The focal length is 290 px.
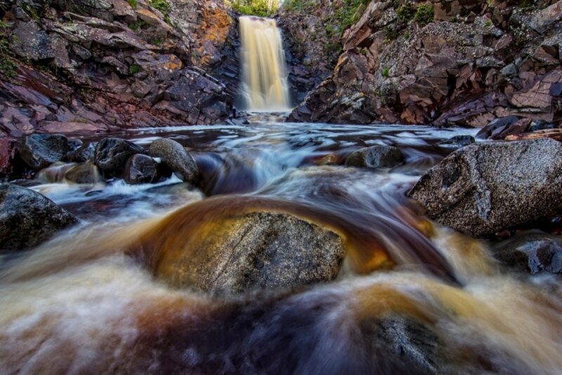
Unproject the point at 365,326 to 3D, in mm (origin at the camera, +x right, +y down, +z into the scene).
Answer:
(604, 988, 2051)

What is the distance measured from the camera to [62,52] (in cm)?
1198

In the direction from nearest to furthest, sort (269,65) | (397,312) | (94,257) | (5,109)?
(397,312), (94,257), (5,109), (269,65)

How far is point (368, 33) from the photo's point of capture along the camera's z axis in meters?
16.2

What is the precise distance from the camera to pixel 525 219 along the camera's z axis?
10.5 feet

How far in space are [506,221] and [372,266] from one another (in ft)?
5.85

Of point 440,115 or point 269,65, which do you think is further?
point 269,65

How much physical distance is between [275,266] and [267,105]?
72.1 ft

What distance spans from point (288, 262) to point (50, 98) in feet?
40.6

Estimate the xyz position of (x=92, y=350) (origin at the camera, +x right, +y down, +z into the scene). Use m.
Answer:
(-1.22, 1.05, 1.85)

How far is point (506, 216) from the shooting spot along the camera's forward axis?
10.6ft

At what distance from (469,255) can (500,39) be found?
41.4 feet

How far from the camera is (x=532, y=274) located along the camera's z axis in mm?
2633

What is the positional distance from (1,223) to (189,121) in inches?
484

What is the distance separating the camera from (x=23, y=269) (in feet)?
9.32

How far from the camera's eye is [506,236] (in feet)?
10.6

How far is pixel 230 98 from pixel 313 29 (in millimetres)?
13401

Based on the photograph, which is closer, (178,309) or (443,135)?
(178,309)

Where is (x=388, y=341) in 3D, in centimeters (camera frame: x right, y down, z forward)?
(70, 100, 187)

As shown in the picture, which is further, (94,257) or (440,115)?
(440,115)

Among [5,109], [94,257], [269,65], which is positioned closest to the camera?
[94,257]

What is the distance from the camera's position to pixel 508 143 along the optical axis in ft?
11.1

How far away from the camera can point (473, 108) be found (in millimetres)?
11461
